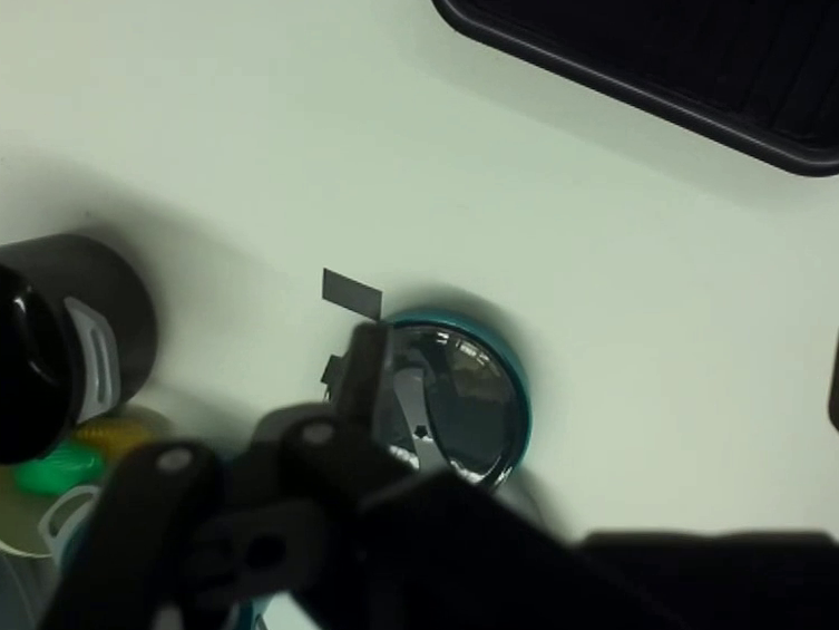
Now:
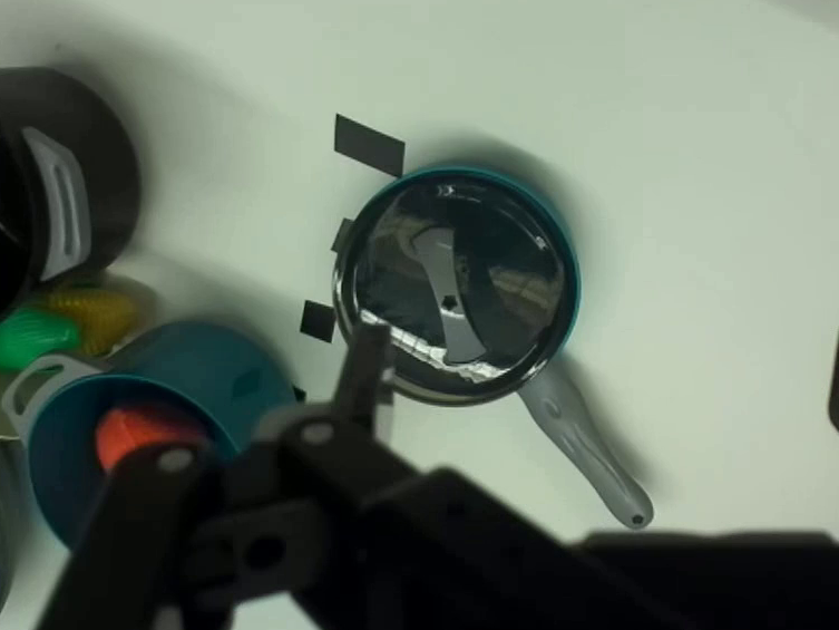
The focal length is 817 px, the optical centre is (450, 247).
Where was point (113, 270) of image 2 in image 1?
[132, 402]
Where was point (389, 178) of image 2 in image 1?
[369, 322]
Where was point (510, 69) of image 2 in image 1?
[468, 231]
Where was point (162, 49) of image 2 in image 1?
[176, 216]
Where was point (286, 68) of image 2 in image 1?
[281, 231]
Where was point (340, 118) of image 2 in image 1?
[327, 272]
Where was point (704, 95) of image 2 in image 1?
[629, 251]
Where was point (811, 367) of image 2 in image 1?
[734, 475]
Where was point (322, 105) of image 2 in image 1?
[311, 260]
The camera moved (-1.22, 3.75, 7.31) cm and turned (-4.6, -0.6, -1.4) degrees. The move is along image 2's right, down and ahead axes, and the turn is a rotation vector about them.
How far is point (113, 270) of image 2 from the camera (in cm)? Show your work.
Match in image 1: (132, 402)
Lens distortion: small
With the camera's turn undone = (132, 402) rotated by (4.6, 0.6, 1.4) degrees = (143, 327)
Disparity in y = 327 - 270 = 57 px
Pixels from centre = 327 - 247 = 80 px
Depth = (focal length * move down - pixels from centre * move ahead) / disparity = (817 * 3.75 - 80 * 7.31) / 57 = (3063.75 - 584.8) / 57 = 2478.95 / 57 = 43.5 cm
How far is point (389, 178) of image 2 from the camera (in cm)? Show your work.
Match in image 1: (369, 322)
Lens distortion: small
With the camera's turn undone = (369, 322) rotated by (4.6, 0.6, 1.4) degrees = (377, 254)
Disparity in y = 254 - 178 = 76 px
Pixels from centre = 254 - 247 = 7 px
Depth = (focal length * move down - pixels from centre * move ahead) / disparity = (817 * 3.75 - 7 * 7.31) / 76 = (3063.75 - 51.17) / 76 = 3012.58 / 76 = 39.6 cm
